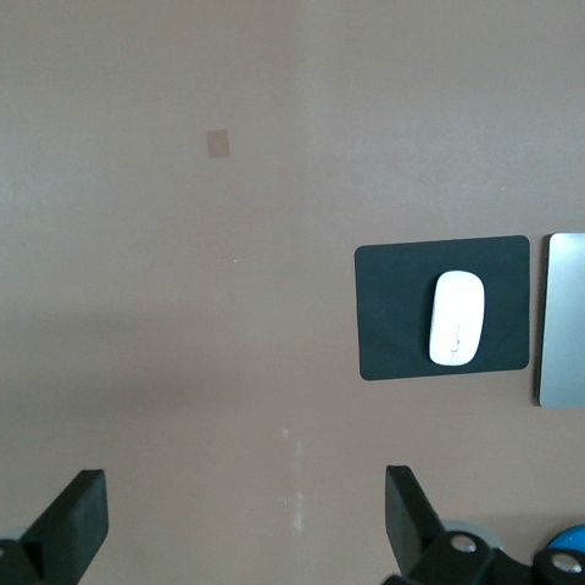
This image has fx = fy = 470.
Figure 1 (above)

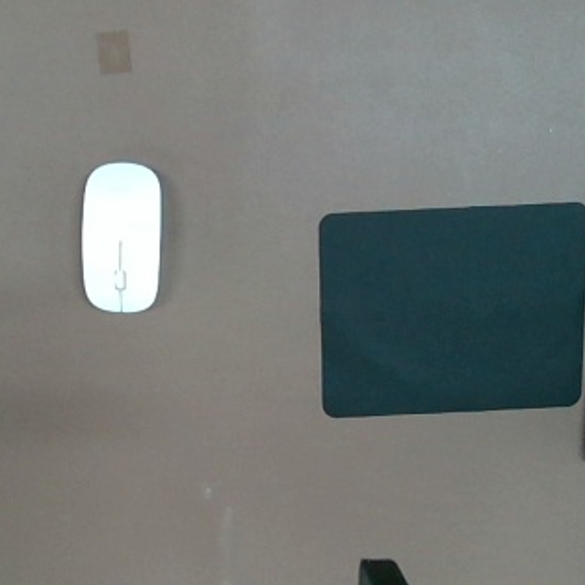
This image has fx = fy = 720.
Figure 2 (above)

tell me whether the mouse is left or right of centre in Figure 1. Right.
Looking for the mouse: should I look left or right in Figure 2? Left.
